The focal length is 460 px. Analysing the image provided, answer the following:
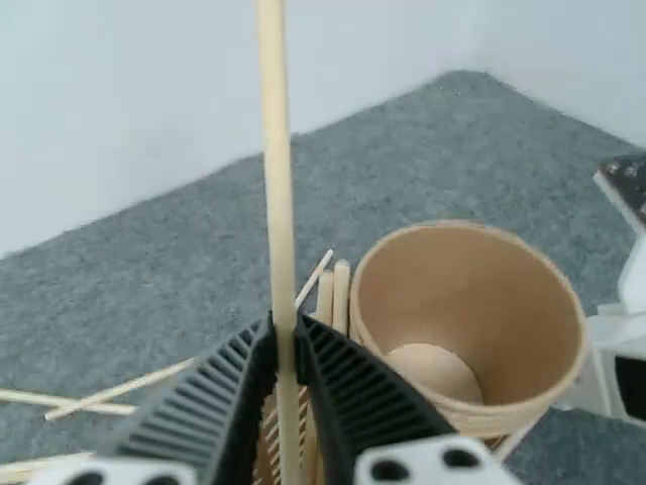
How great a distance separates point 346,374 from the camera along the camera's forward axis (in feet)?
0.323

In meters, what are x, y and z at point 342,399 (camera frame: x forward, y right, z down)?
(0.091, 0.006, 0.032)

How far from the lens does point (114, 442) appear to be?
80 mm

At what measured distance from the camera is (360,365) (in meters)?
0.101

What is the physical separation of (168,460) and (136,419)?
0.013 meters

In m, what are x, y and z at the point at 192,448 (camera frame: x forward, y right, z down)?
(0.079, -0.021, 0.036)

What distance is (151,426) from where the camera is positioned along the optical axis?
0.084m

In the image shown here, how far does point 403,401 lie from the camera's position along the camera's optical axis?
89mm

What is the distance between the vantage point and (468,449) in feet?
0.240

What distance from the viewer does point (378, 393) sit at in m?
0.092

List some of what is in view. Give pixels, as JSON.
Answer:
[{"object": "paper cups", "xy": [470, 323]}]

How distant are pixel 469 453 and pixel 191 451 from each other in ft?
0.151

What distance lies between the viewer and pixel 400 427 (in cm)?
8.3
